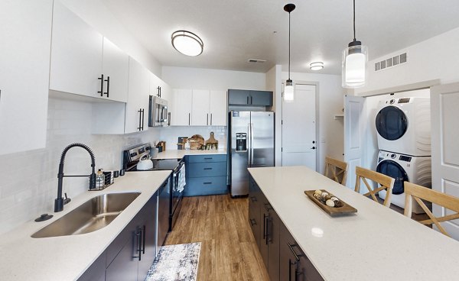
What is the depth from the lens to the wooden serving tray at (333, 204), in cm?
110.5
